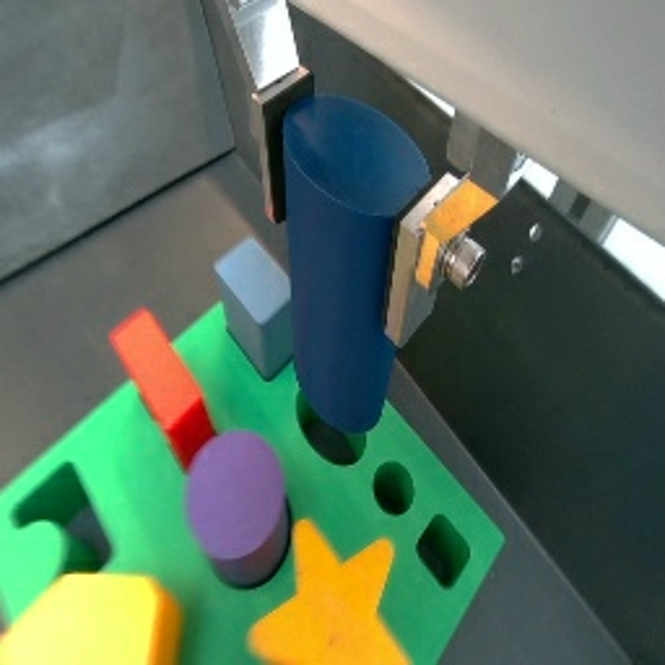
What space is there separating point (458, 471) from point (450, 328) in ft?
0.28

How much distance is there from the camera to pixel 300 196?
0.425ft

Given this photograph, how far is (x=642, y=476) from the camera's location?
0.23 meters

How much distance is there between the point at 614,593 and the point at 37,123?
55.3 cm

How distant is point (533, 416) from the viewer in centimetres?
27.4

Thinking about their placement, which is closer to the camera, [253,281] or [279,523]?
[279,523]

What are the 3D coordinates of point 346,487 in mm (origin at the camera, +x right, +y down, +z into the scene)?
(14, 74, 257)

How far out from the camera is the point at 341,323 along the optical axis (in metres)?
0.15

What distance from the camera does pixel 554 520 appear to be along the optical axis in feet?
0.92

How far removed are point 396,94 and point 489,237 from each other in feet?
0.33

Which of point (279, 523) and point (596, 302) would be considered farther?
point (596, 302)

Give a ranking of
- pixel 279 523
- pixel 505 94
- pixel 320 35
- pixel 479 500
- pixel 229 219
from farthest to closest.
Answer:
pixel 229 219 > pixel 320 35 > pixel 479 500 > pixel 279 523 > pixel 505 94

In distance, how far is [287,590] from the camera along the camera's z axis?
0.757 ft

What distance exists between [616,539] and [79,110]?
1.713ft

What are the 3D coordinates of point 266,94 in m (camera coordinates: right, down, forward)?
(-0.020, -0.060, 0.136)

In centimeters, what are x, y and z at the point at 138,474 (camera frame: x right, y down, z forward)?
(-11.8, 6.7, 25.6)

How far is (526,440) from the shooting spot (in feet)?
0.93

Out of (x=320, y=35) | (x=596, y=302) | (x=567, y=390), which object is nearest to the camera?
(x=596, y=302)

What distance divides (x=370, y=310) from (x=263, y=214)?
30.7 cm

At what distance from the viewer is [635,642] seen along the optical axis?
10.12 inches

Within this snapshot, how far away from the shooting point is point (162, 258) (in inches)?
15.65

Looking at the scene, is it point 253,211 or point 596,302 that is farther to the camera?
point 253,211

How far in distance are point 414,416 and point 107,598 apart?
23.3 centimetres
